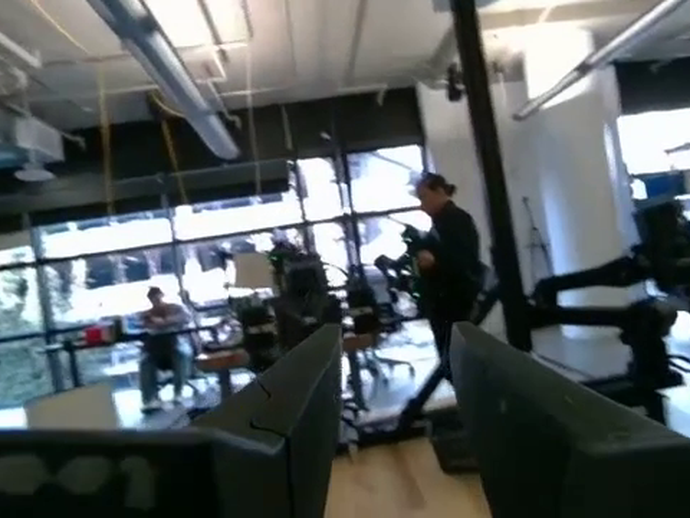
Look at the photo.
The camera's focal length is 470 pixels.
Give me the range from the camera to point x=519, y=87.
4031 mm
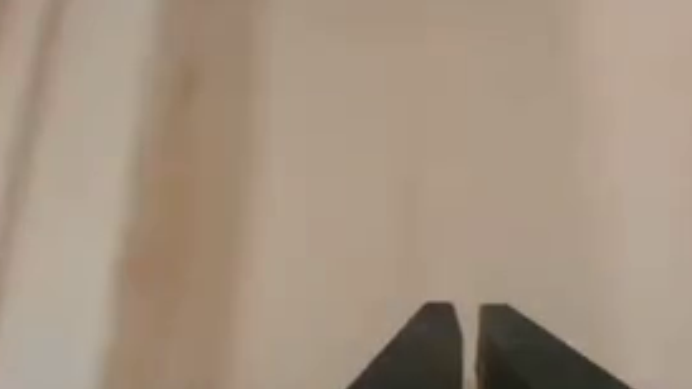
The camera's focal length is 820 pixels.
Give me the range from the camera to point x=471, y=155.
220 mm
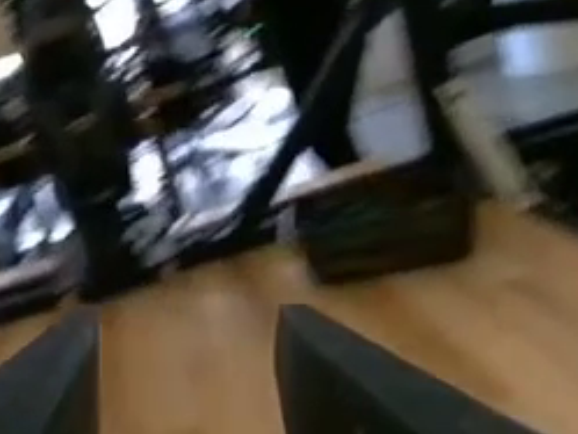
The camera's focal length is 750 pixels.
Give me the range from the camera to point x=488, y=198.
772 mm
